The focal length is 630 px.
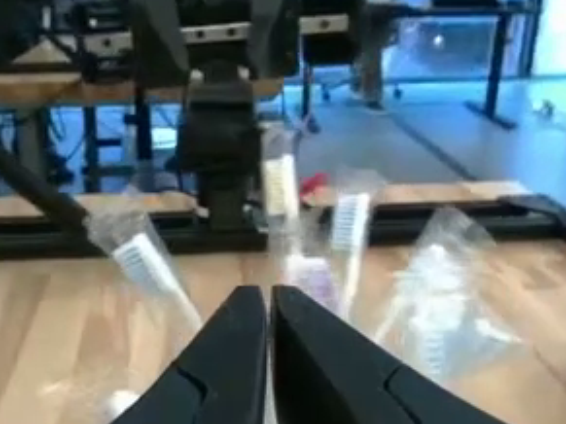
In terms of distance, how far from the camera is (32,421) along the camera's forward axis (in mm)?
406

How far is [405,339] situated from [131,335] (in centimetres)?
21.9

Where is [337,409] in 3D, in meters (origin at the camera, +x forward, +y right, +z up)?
(0.070, 0.006, -0.021)

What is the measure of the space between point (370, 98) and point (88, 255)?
12.858 feet

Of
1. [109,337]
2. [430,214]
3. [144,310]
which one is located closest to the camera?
[109,337]

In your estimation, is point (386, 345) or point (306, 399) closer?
point (306, 399)

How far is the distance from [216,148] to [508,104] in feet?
14.236

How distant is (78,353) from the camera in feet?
1.570

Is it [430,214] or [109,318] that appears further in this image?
[430,214]

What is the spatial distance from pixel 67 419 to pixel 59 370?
5.7 centimetres

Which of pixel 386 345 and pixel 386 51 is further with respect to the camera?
pixel 386 51

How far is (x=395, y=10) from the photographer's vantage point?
4.058m

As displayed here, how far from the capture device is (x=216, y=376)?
7.2 cm

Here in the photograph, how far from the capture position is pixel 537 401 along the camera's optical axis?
45.2 centimetres

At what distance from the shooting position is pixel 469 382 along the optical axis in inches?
18.47

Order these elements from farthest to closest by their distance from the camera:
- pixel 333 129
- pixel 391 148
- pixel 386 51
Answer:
pixel 386 51
pixel 333 129
pixel 391 148

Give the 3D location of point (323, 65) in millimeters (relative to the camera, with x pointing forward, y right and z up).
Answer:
(437, 27, 100)

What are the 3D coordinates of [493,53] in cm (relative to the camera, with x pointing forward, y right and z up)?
(452.1, 143.2, 109.4)

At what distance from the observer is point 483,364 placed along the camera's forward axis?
490mm

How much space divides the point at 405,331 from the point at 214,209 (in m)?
0.232

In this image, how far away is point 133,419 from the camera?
62 millimetres

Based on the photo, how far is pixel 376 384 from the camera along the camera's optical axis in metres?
0.071

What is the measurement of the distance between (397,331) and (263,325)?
0.449m
